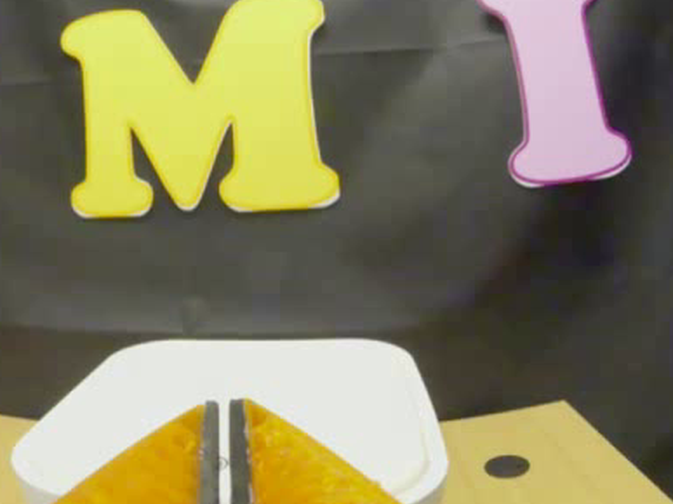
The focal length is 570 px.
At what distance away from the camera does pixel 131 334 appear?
0.71 metres

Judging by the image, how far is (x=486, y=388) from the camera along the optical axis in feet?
2.48

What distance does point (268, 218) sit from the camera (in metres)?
0.69

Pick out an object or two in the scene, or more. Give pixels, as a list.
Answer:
- closed white plastic bin lid [329,393]

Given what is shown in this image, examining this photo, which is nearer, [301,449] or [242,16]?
[301,449]

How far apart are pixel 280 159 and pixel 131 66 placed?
0.789ft

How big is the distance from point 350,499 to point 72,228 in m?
0.68

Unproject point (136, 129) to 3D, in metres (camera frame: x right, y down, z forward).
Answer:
(-0.255, -0.175, 0.662)

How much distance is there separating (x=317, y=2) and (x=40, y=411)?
78.2 centimetres

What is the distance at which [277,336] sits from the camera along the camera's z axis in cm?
71.7

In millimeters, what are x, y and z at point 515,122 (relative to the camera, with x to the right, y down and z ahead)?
(227, -170, 647)

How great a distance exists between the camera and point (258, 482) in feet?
0.38

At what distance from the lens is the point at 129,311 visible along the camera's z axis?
2.320 ft

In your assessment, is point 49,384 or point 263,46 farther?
point 49,384

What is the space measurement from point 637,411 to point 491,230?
44.3 cm

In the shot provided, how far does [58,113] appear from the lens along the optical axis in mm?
658

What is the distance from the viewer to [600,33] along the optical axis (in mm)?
612

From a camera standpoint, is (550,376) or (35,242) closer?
(35,242)
